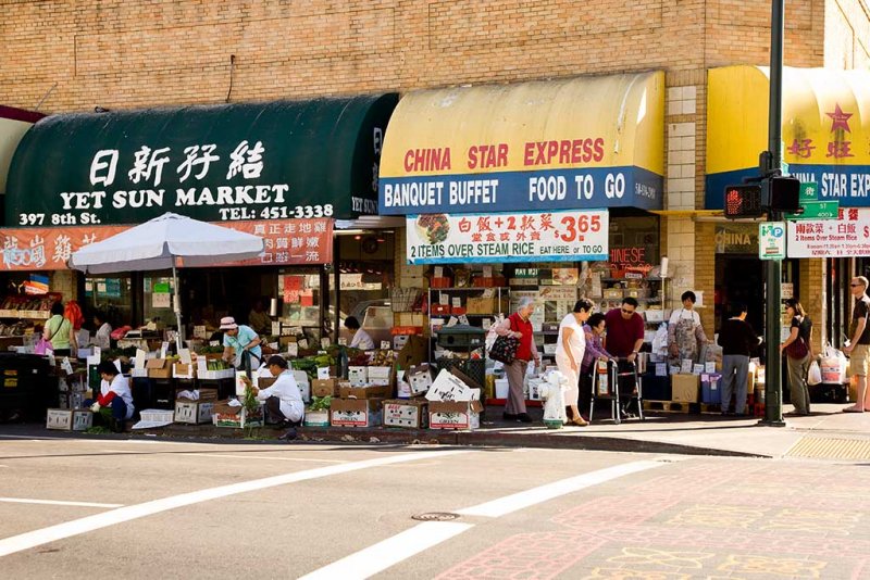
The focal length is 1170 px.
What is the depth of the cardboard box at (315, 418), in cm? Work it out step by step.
Edge pixels: (304, 418), (329, 418)
Real size ≈ 35.6 cm
Apparent size = 329 − 304 = 25 px
Depth = focal length × real size ÷ apparent size = 1170 × 35.6 ÷ 25 = 1666.1 cm
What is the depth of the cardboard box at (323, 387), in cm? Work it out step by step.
Edge pixels: (311, 387), (337, 387)
Real size ≈ 38.3 cm
Apparent size = 337 − 311 = 26 px
Depth = focal length × real size ÷ apparent size = 1170 × 38.3 ÷ 26 = 1723.5 cm
